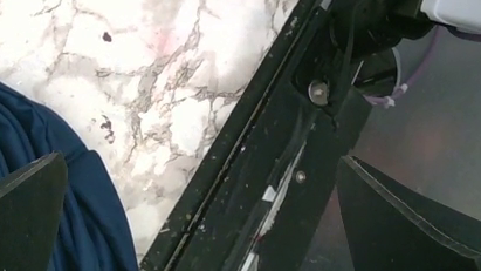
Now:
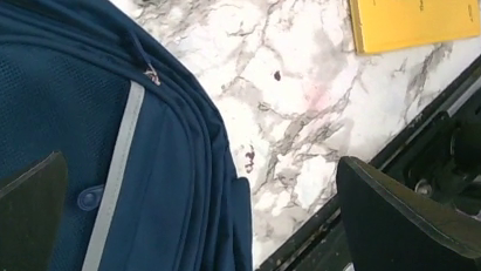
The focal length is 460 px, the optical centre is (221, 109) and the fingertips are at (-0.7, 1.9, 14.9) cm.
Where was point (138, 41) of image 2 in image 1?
out of view
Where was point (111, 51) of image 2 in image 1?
out of view
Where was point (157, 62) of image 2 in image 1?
out of view
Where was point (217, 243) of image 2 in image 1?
[72, 226]
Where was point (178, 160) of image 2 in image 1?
out of view
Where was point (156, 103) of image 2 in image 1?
out of view
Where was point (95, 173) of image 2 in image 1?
out of view
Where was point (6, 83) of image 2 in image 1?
out of view
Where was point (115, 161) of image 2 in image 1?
out of view
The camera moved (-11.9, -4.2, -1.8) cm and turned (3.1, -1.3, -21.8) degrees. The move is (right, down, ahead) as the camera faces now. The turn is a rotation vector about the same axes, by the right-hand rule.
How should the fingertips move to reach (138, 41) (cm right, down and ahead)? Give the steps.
Match in image 1: out of view, so can't triangulate
Depth ≈ 31.0 cm
Right of the camera = (x - centre x) * depth / focal length = (138 - 221) * 31.0 / 460 = -5.6 cm
Down from the camera = (y - centre y) * depth / focal length = (41 - 109) * 31.0 / 460 = -4.6 cm
From the fingertips = (right, down, depth) - fingertips = (-5.6, -4.6, 31.0) - (-0.7, 1.9, 14.9) = (-4.9, -6.5, 16.1) cm
Between the fingers? no
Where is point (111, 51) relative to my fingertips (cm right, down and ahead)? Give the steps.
Match in image 1: out of view, so can't triangulate
Depth ≈ 30.2 cm
Right of the camera = (x - centre x) * depth / focal length = (111 - 221) * 30.2 / 460 = -7.2 cm
Down from the camera = (y - centre y) * depth / focal length = (51 - 109) * 30.2 / 460 = -3.8 cm
From the fingertips = (right, down, depth) - fingertips = (-7.2, -3.8, 30.2) - (-0.7, 1.9, 14.9) = (-6.5, -5.7, 15.3) cm
Between the fingers? no
